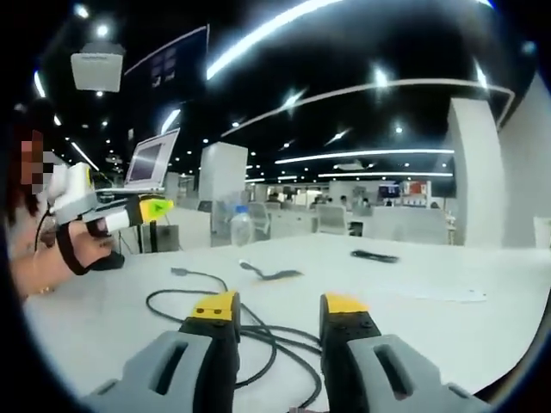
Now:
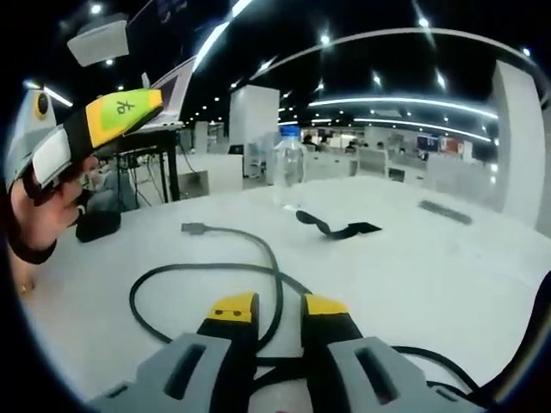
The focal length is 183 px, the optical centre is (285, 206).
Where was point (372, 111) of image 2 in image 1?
[335, 166]
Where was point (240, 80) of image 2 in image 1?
[212, 136]
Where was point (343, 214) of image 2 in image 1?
[280, 264]
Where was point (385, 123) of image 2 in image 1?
[348, 176]
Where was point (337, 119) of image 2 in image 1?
[303, 175]
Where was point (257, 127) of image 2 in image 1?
[225, 185]
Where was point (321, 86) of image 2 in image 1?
[287, 144]
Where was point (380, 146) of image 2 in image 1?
[343, 200]
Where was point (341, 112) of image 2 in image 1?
[306, 169]
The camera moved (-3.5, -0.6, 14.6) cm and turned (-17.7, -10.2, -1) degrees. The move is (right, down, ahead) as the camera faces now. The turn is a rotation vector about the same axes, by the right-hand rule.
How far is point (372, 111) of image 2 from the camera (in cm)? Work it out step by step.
In image 1: (335, 166)
Lens distortion: too large to triangulate
Depth by eye ≈ 437.7 cm
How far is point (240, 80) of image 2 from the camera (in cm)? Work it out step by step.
In image 1: (212, 136)
Lens distortion: too large to triangulate
Depth by eye ≈ 362.9 cm
